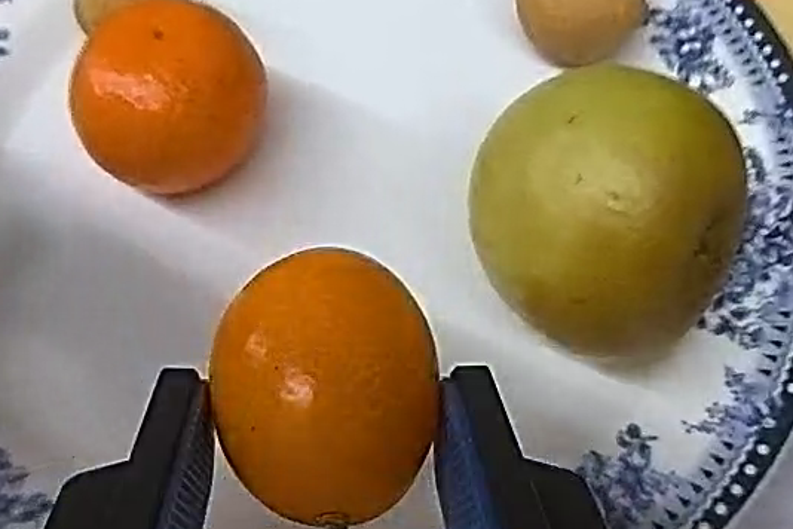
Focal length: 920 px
- If a sheet slid horizontally across the camera's lens and covered the orange at [321, 355] before the yellow-green fruit at [609, 180], which side did it come in from, right or left?
= left
- Is the yellow-green fruit at [609, 180]'s center x pixel coordinate greater than the orange at [321, 355]'s?
= yes
